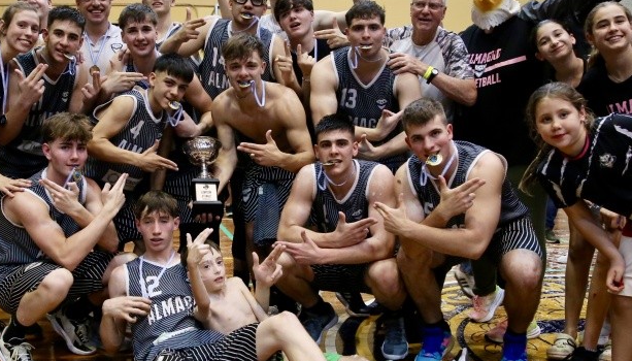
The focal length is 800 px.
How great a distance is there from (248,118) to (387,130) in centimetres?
83

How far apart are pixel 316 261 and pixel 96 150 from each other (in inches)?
55.5

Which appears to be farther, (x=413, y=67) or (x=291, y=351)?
(x=413, y=67)

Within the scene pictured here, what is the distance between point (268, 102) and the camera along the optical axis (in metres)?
4.68

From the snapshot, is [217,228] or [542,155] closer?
[542,155]

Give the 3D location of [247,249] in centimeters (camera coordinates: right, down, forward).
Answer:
(-44, 44, 518)

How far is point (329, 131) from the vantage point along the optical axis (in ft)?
13.4

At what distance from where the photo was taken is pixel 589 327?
3921 millimetres

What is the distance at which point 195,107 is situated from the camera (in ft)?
16.5

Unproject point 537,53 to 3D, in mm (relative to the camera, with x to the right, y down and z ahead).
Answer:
(1236, -711, 4493)

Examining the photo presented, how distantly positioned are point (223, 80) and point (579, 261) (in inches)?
95.7

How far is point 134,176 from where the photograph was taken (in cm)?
463

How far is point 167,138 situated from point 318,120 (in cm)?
92

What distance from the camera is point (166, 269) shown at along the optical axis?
13.5 feet

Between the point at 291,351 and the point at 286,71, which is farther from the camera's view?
the point at 286,71

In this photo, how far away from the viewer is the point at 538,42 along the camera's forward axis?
440cm

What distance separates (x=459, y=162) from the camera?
390 centimetres

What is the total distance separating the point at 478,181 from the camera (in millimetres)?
3630

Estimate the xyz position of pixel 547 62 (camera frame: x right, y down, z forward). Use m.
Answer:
(1.32, -0.67, 4.58)

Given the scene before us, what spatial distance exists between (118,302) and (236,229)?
1547 millimetres

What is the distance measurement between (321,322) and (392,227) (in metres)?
0.99
